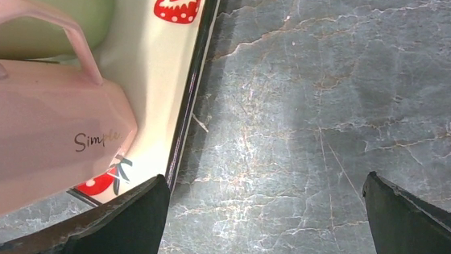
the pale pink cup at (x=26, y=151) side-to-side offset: left 4.3 inches
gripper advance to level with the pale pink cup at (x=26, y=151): 0.6 inches
